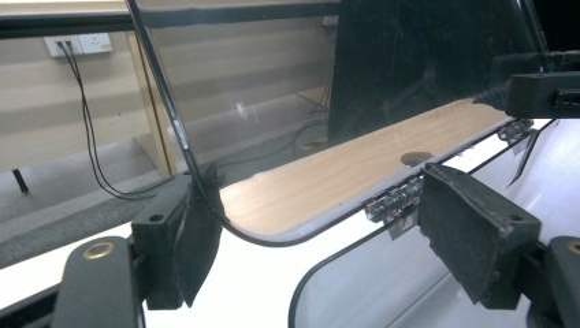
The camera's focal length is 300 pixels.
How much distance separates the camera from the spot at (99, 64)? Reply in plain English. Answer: Its depth is about 99.8 cm.
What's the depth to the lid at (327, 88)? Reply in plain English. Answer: Close to 18.7 cm.
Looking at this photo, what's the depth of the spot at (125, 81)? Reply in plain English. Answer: Roughly 107.9 cm from the viewpoint.
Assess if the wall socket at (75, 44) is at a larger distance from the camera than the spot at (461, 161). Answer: yes
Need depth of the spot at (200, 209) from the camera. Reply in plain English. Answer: Approximately 9.0 cm.
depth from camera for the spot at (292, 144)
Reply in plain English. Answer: Somewhere near 17.6 cm.
